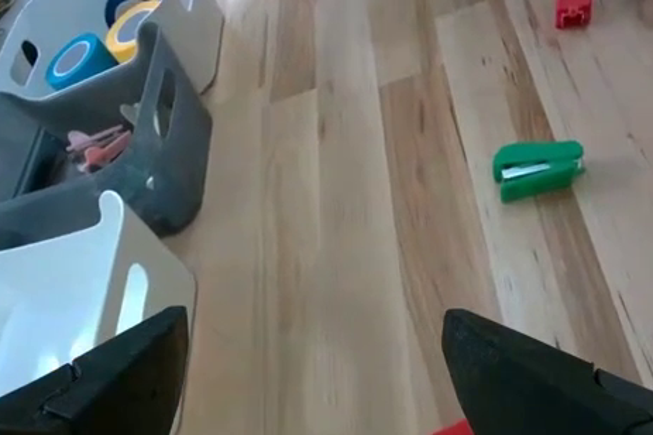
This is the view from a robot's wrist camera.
(1) If someone said the camera shows the yellow tape roll on the gripper's right, would you agree or disagree?
Solution: disagree
(2) To get the yellow tape roll out of the picture by the shortest sideways route, do I slide it left or right?
Solution: left
